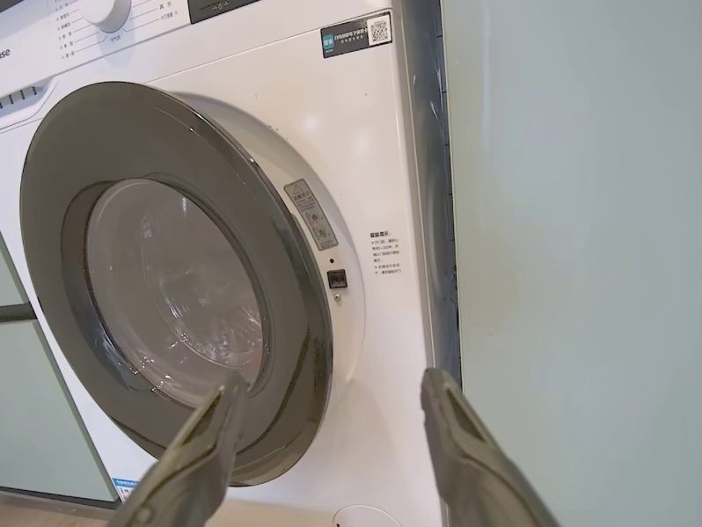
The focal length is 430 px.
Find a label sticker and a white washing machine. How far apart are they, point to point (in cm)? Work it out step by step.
Label sticker: pixel (363, 33), depth ≈ 39.5 cm
White washing machine: pixel (203, 132), depth ≈ 43.3 cm
Gap across the image ≈ 17.7 cm
Depth gap = 43.3 - 39.5 = 3.8 cm
Straight-line distance = √(gap across the image² + depth gap²) = √(17.7² + 3.8²) = 18.1 cm
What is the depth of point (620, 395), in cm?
46.5
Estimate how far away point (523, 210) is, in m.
0.42
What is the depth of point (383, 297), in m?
0.48
